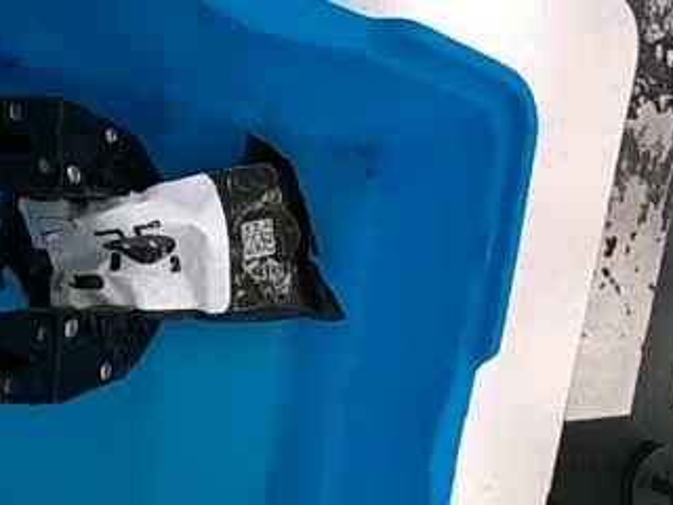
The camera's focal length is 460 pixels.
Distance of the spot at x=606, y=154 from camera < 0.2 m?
no

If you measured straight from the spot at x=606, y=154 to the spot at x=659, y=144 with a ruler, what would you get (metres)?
about 1.63 m

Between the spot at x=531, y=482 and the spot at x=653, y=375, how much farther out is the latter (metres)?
about 1.49 m

